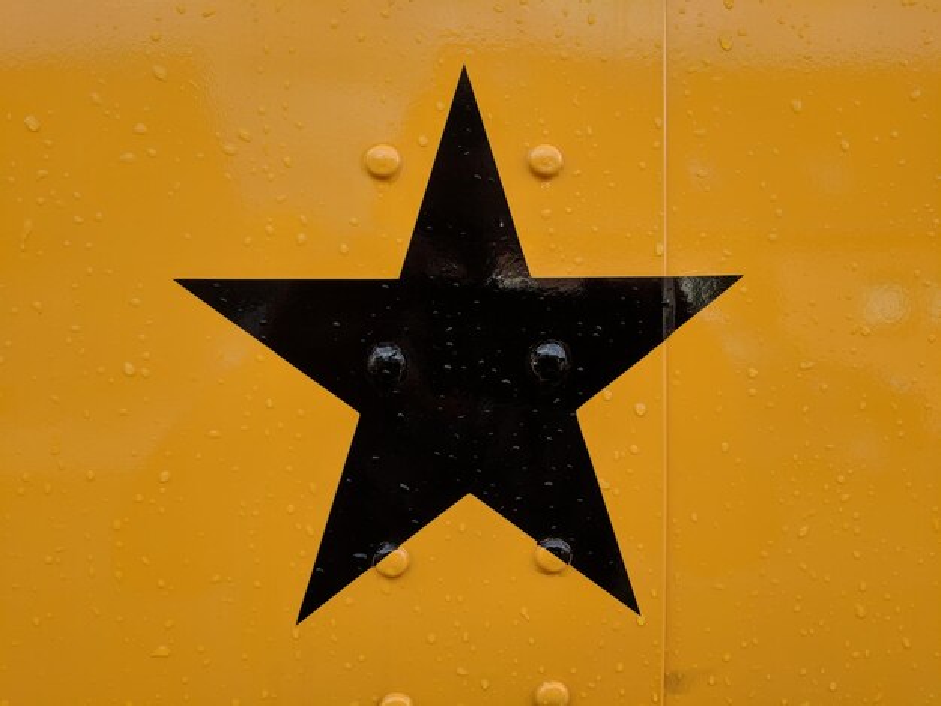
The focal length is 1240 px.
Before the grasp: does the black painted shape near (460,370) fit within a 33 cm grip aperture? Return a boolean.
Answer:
True
